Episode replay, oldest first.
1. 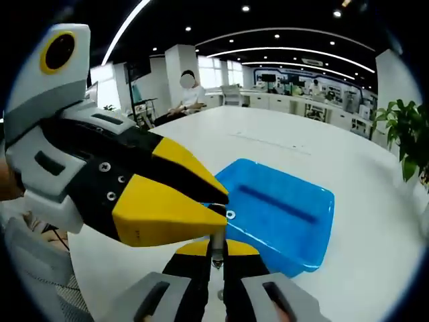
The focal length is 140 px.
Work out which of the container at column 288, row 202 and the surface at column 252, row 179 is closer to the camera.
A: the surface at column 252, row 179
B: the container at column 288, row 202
B
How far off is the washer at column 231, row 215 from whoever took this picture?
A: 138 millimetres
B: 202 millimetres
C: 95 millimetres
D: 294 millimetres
B
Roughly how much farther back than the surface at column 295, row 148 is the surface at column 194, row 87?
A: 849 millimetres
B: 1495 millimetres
B
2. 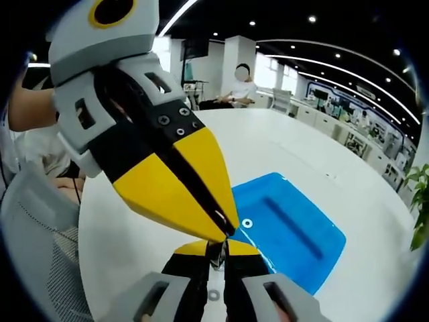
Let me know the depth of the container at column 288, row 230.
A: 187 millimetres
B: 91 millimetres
A
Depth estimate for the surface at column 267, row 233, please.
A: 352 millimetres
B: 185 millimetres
B
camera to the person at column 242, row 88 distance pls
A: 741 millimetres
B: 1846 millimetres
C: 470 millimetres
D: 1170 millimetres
B
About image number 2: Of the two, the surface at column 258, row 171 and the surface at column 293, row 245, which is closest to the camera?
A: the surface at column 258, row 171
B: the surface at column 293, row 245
B
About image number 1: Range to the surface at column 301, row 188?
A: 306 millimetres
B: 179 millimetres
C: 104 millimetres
B
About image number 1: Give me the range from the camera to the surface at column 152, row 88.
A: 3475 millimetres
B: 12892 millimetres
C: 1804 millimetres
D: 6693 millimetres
A
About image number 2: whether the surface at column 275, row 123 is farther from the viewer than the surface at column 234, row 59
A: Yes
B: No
B
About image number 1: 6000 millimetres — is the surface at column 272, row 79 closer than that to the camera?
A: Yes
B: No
A
